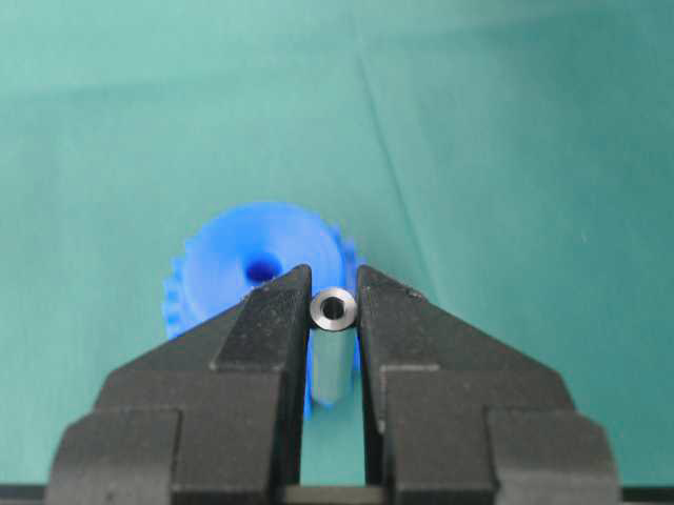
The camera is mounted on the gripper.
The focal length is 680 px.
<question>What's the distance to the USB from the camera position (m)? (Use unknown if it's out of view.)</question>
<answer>unknown</answer>
<question>How far away from the viewer does pixel (528, 468) sit (m)?</question>
<answer>~0.079 m</answer>
<question>Which is closer: the silvery shaft, pixel (524, 407)? (Use unknown if it's out of view.)</question>
<answer>Pixel (524, 407)</answer>
